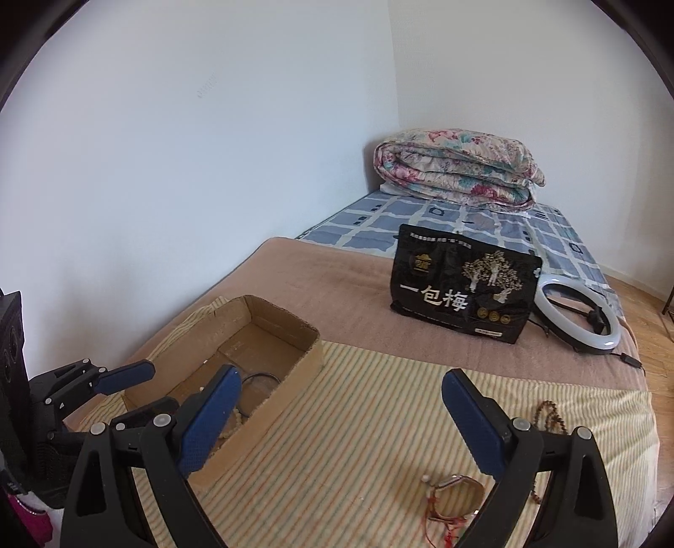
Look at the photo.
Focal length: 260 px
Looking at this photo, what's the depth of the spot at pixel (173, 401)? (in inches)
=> Maybe 5.5 in.
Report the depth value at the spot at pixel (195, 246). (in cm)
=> Its depth is about 49.2 cm.
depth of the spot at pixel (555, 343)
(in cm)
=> I'd say 33.3 cm.
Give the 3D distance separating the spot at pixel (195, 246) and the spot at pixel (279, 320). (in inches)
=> roughly 11.2 in
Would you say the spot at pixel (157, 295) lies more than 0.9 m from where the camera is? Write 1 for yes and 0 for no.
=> 0
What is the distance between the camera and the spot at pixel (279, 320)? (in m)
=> 0.379 m.
